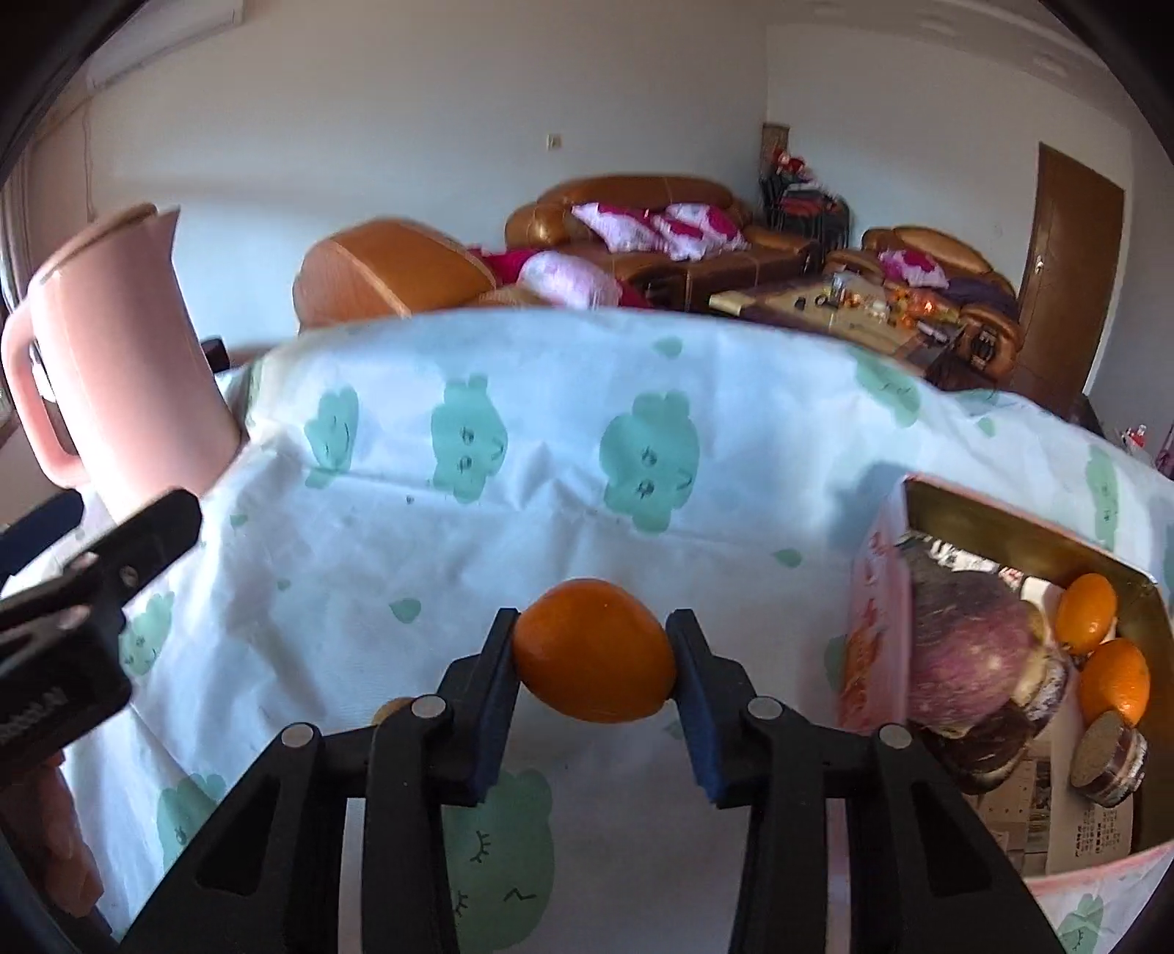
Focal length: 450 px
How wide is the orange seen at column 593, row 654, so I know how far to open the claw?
It measures about 3.9 cm.
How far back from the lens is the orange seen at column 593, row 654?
Looks like 9.4 cm.
